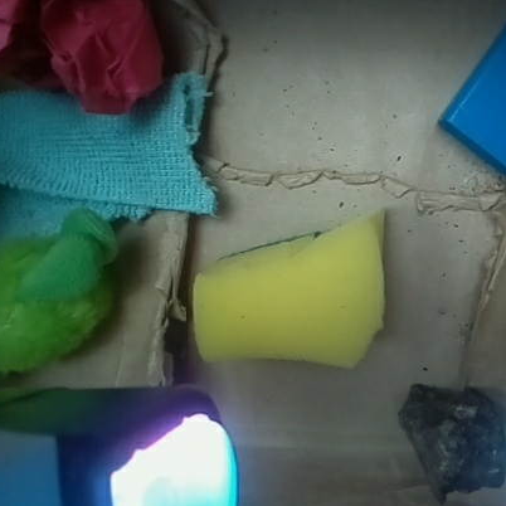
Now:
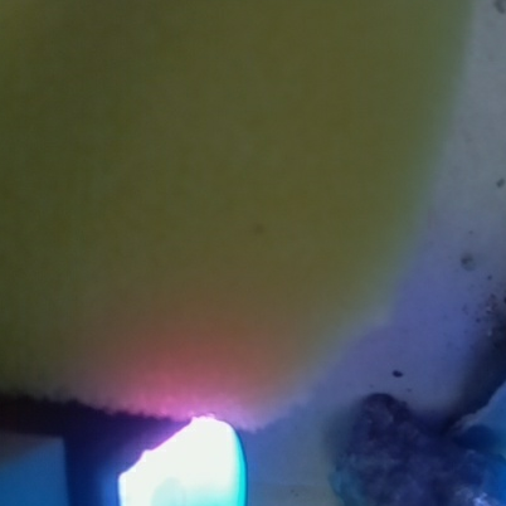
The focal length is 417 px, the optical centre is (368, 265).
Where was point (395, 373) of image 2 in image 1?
[424, 368]
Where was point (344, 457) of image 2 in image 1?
[405, 409]
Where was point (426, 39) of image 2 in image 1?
[397, 232]
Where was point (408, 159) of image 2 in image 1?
[403, 274]
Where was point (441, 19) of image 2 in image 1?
[400, 224]
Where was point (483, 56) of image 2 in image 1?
[419, 232]
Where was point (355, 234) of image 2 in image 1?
[390, 308]
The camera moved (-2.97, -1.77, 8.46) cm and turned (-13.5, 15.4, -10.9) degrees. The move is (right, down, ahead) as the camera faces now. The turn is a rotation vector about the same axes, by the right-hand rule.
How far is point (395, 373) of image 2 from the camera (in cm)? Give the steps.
Match in image 1: (424, 368)
Lens distortion: small
Corrected for the turn = (424, 368) rotated by (13.5, -15.4, 10.9) degrees = (301, 266)
Parallax in y = 266 - 373 = -107 px
Pixels from centre = 266 - 265 = 1 px
Depth = (focal length * move down - pixels from centre * move ahead) / parallax = (417 * (-1.77) - 1 * 8.46) / (-107) = (-738.09 - 8.46) / (-107) = -746.55 / (-107) = 7.0 cm
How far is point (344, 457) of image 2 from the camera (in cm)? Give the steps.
Match in image 1: (405, 409)
Lens distortion: small
Corrected for the turn = (405, 409) rotated by (13.5, -15.4, 10.9) degrees = (275, 301)
Parallax in y = 301 - 457 = -156 px
Pixels from centre = 301 - 265 = 36 px
Depth = (focal length * move down - pixels from centre * move ahead) / parallax = (417 * (-1.77) - 36 * 8.46) / (-156) = (-738.09 - 304.56) / (-156) = -1042.65 / (-156) = 6.7 cm
